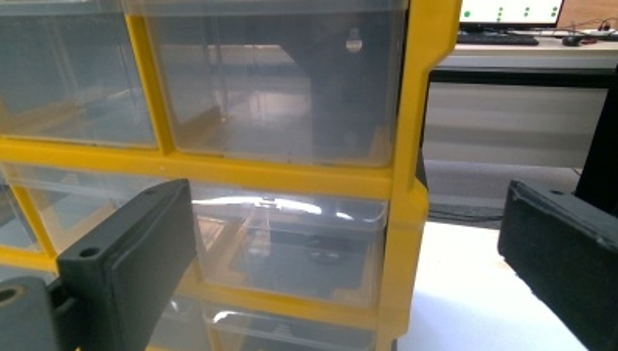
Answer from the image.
From the camera's viewpoint, the farther of point <218, 118> and point <595, 166> is point <595, 166>.
Along the optical axis, point <539, 90> is offset behind point <31, 98> by 1153 millimeters.
Point <444, 79> lies at roughly 1015 millimeters from the camera.
Depth-wise, of point <188, 303> and point <260, 216>, the nearer is point <260, 216>.
Going straight from point <31, 98> to point <444, 79> covers 1035 millimeters.
